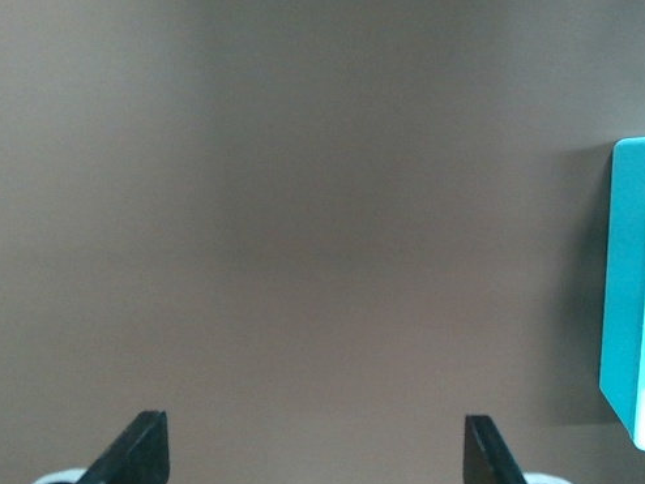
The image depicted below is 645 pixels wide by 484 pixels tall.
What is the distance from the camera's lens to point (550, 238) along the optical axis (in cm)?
49.0

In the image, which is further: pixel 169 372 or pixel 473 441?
pixel 169 372

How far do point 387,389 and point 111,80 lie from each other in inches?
16.30

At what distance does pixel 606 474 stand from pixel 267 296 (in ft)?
1.428

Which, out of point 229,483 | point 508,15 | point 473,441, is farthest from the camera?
point 229,483

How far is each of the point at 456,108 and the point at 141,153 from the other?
302 mm

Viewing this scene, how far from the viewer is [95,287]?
53.5cm

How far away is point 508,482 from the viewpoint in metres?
0.111

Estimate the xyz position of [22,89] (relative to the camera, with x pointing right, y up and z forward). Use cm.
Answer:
(-28.2, 14.4, 49.1)

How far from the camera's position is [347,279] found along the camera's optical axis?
20.25 inches

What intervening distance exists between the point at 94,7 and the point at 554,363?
1.873ft

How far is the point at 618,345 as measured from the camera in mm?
469

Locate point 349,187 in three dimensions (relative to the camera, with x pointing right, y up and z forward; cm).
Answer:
(2.7, 5.3, 49.0)

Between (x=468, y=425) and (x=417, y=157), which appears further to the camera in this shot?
(x=417, y=157)

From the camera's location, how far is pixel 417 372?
1.759 feet

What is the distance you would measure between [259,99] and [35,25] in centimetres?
21.4

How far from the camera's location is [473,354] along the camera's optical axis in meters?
0.526

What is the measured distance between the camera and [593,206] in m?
0.478

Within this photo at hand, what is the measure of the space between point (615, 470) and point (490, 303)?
0.257 meters

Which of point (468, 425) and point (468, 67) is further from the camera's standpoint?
point (468, 67)

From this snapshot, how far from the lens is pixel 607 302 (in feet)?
1.616

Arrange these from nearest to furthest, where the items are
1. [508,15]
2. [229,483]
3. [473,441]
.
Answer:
[473,441], [508,15], [229,483]

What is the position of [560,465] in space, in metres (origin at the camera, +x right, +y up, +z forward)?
(0.275, -0.258, 0.562)
